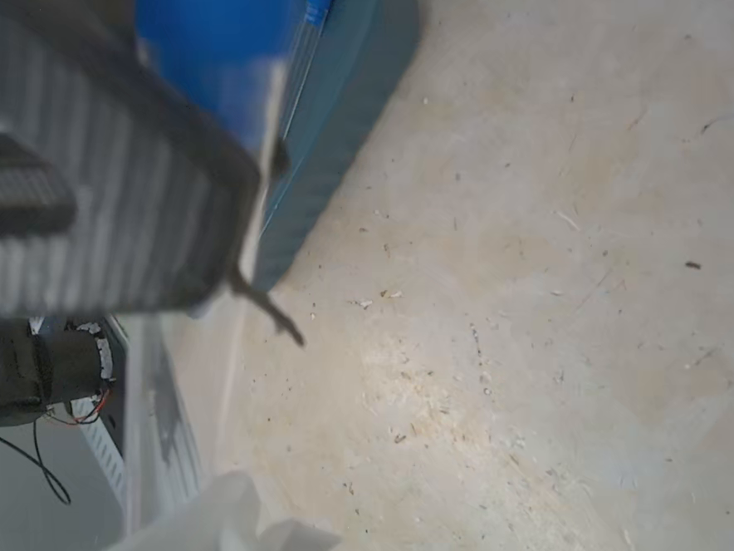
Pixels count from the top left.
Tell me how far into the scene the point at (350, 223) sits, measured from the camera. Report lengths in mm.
Approximately 352 millimeters
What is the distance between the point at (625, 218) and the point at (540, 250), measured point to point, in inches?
Approximately 1.5 inches
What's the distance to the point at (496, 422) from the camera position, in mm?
Approximately 310 millimeters
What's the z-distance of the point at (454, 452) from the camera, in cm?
Approximately 32.3 centimeters
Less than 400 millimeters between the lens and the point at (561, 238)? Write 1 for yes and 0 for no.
1
